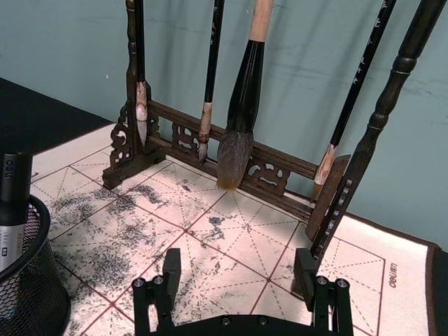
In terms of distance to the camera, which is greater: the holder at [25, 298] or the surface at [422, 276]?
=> The surface at [422, 276], it's more distant.
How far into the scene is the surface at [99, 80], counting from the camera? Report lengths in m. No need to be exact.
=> Around 0.48 m.
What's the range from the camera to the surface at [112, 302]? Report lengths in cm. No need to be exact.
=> Somewhere near 23 cm.
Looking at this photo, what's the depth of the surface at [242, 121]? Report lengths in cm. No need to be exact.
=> I'd say 24 cm.
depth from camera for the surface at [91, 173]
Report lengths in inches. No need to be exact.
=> Looks like 15 in.
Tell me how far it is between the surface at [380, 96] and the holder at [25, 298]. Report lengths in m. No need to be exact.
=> Estimated: 0.26 m.
